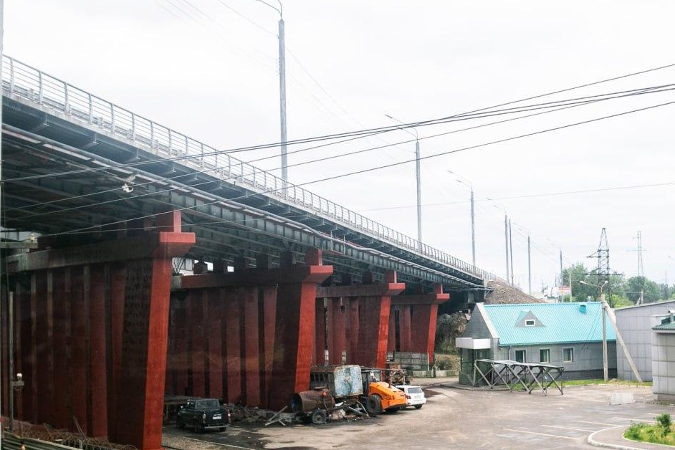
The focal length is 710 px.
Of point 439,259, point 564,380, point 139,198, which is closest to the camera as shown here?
point 139,198

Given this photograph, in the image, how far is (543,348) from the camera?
62009 millimetres

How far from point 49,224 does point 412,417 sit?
75.5ft

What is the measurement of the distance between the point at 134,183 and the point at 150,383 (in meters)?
8.53

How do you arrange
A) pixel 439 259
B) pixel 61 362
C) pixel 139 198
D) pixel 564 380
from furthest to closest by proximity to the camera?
pixel 439 259 → pixel 564 380 → pixel 61 362 → pixel 139 198

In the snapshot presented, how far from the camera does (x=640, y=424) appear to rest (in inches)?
1304

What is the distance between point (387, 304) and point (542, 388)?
655 inches

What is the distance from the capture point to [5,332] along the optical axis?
1939 inches

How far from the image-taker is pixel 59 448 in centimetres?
2172

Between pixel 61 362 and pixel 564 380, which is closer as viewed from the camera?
pixel 61 362

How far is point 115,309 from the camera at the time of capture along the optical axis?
33.0 meters

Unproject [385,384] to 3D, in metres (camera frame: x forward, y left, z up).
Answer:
(43.68, -2.93, -9.81)

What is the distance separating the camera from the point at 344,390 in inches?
1675

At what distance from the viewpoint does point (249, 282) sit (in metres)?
48.4

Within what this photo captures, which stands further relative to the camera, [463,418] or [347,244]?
[347,244]

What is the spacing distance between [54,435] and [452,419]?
20748mm

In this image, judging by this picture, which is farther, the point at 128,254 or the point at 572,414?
the point at 572,414

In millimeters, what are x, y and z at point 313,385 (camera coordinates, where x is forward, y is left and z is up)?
(44220, 1498, -9993)

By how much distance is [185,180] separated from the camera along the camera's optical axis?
3317cm

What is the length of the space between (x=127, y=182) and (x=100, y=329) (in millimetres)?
11217

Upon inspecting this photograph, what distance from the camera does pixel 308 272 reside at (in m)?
45.0

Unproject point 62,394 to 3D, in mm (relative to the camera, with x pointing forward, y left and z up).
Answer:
(35944, 14016, -8647)

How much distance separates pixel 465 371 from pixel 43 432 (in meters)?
38.6
